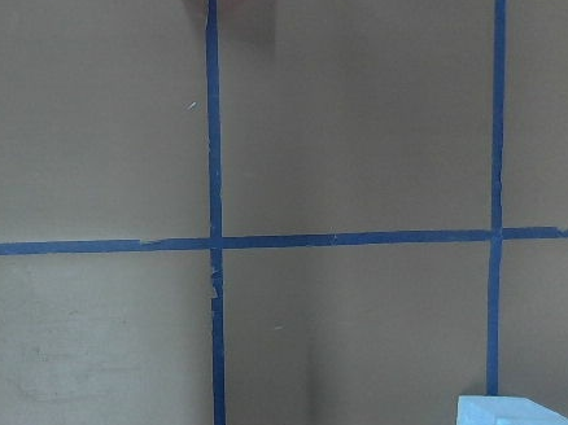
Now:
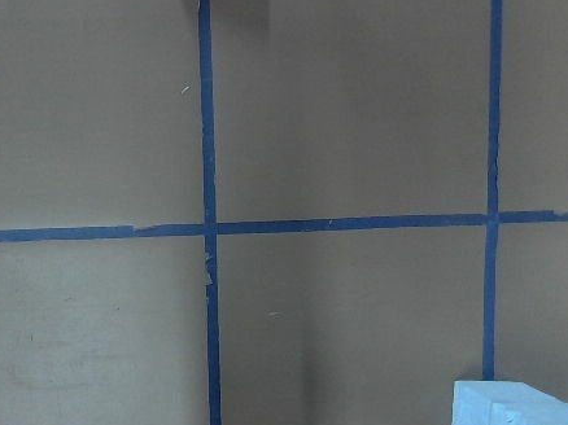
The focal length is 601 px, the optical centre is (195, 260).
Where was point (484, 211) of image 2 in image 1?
[488, 227]
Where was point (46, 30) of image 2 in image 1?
[55, 46]
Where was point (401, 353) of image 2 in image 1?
[405, 367]
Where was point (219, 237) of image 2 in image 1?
[225, 251]
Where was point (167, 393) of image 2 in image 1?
[172, 406]
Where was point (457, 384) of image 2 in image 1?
[460, 399]
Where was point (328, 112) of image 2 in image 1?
[333, 128]
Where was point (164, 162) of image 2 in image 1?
[170, 177]
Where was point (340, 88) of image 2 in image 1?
[345, 105]
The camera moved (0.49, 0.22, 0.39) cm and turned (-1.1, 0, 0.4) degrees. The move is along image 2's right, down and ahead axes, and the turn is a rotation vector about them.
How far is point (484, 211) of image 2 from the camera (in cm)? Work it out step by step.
Match in image 1: (488, 227)
Lens distortion: small
With the camera's turn undone = (488, 227) rotated by (1.1, 0, -0.4) degrees = (488, 213)
Disparity in x = 488 − 484 = 4 px, too small to triangulate
Depth by eye ≈ 51.3 cm
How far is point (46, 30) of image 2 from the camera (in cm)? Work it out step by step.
Match in image 1: (55, 46)
Lens distortion: small
With the camera's turn undone = (55, 46) rotated by (1.1, 0, -0.4) degrees = (52, 34)
Disparity in x = 52 − 46 = 6 px, too small to triangulate
Depth by eye ≈ 48.3 cm
